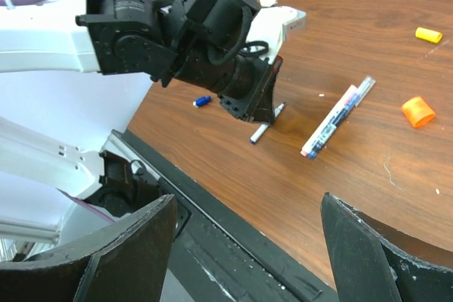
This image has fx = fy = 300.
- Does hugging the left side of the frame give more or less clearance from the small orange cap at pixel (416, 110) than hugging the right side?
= more
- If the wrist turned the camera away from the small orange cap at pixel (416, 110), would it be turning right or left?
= left
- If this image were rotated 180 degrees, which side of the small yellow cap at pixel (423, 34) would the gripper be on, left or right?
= right
